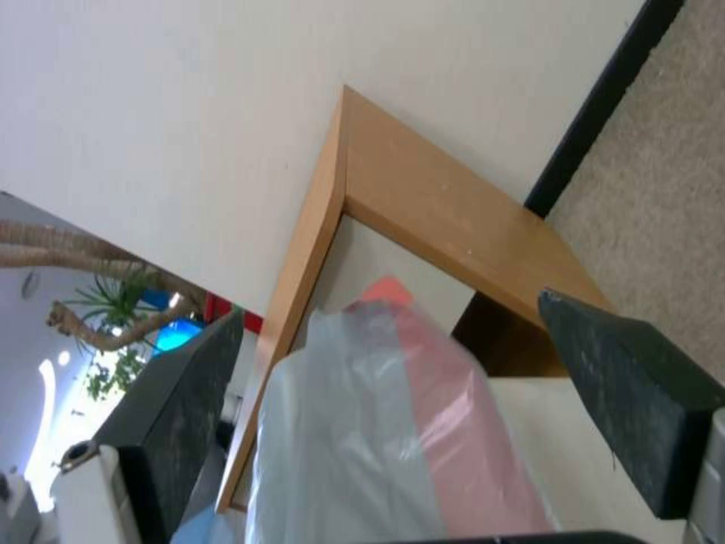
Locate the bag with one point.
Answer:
(393, 422)

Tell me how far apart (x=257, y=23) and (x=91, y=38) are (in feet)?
0.88

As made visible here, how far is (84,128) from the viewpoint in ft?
2.09

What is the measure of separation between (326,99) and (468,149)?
0.857ft

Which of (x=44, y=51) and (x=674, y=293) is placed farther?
(x=44, y=51)

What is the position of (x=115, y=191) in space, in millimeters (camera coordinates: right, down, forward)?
(-467, -114, 684)

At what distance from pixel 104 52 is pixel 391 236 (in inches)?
22.23

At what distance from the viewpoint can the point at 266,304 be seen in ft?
2.59

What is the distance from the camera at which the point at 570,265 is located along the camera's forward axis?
0.57 meters

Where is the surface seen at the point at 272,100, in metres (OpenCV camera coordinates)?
(-0.156, -0.219, 0.626)

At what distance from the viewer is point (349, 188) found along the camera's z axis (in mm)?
336

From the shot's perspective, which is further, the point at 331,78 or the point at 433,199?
the point at 331,78

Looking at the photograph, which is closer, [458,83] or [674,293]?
[674,293]

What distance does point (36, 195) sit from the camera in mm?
687

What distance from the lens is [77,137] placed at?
2.111 feet

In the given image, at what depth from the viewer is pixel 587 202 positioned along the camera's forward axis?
63.9 cm

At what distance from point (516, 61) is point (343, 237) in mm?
453

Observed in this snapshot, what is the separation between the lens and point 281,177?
2.230 feet
